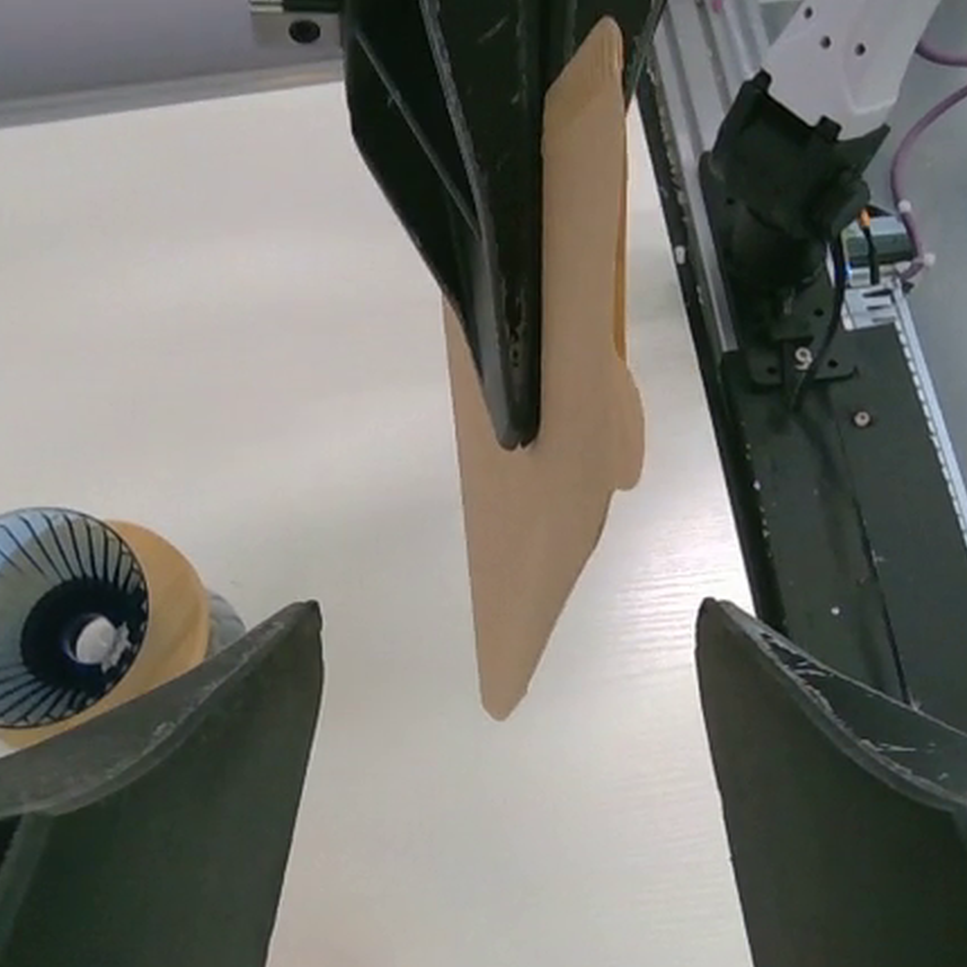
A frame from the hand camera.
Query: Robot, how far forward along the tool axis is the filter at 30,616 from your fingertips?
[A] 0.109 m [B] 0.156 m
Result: B
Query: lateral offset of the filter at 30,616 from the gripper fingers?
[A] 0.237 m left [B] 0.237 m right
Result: A
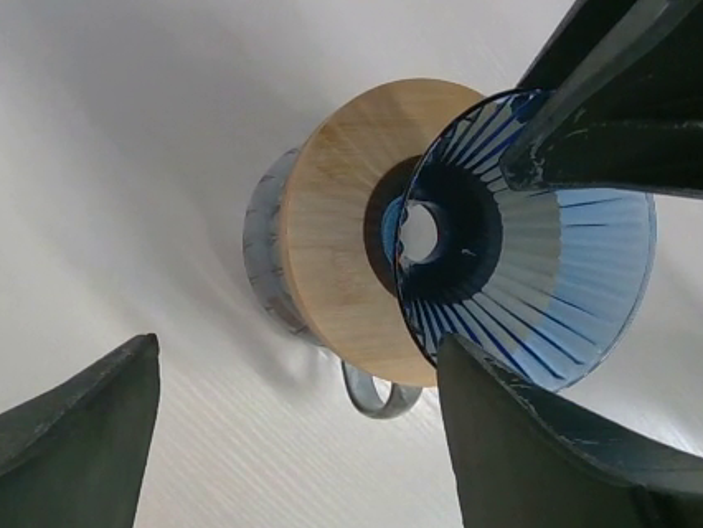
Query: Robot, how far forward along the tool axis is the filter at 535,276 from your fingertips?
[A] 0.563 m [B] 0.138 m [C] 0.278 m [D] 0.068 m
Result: D
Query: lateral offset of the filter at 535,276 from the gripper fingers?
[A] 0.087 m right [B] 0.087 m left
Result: A
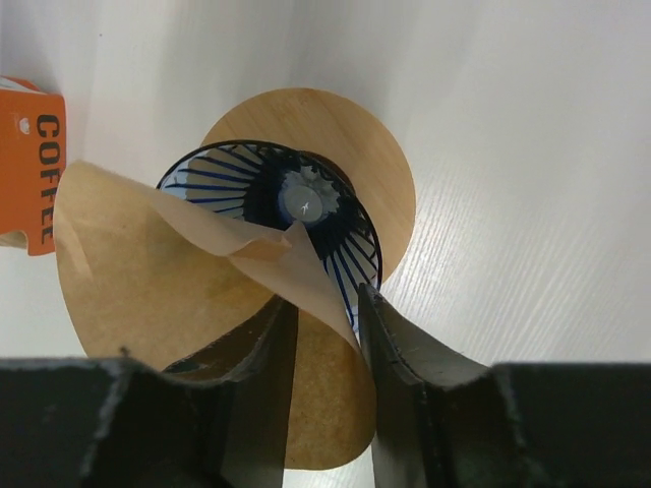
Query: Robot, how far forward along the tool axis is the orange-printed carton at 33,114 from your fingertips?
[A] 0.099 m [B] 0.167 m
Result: B
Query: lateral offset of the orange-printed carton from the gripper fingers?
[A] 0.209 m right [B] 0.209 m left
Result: B
